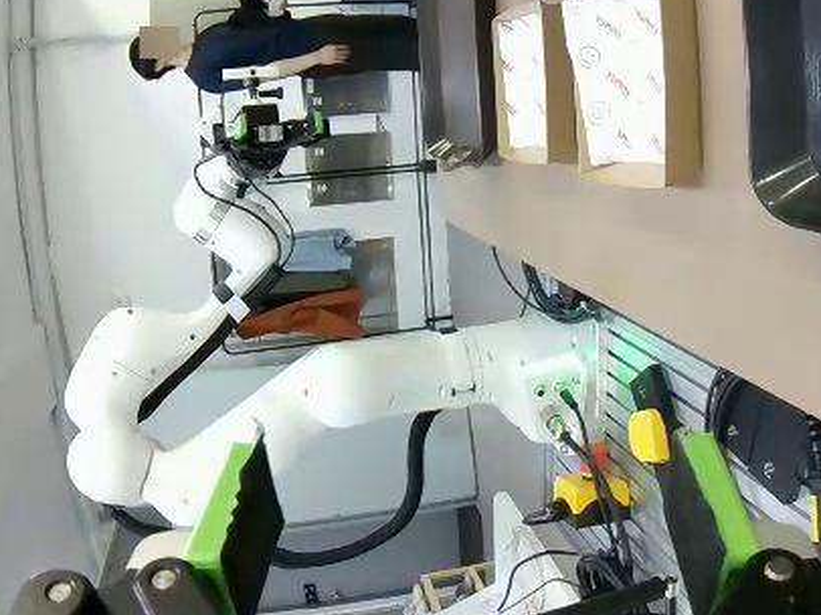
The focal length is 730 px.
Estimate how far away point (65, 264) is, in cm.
402.5
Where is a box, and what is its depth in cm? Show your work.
Location: (553, 114)
Edges: (531, 2), (538, 162)
Size in the image = √((538 - 531)² + (162 - 2)²) = 160 px
Real size ≈ 14.9 cm
Distance = focal length · real size / size in the image = 730 · 14.9 / 160 = 68.0 cm
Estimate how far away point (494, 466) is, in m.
4.30
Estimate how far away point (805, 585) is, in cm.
8.7
